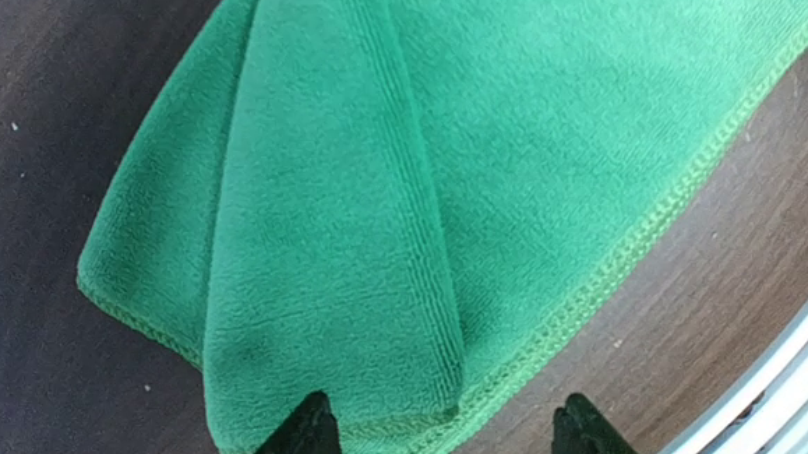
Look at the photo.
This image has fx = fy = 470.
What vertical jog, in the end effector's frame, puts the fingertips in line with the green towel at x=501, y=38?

Up by 6.8 cm.

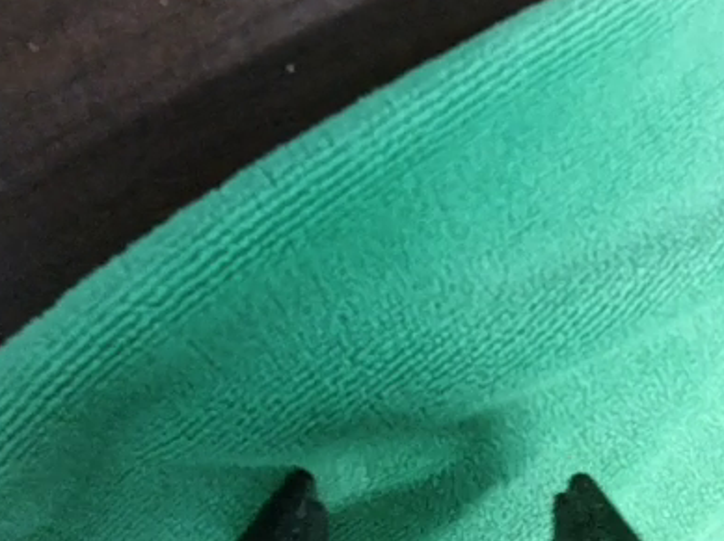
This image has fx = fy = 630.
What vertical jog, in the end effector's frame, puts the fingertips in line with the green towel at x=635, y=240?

Up by 3.5 cm.

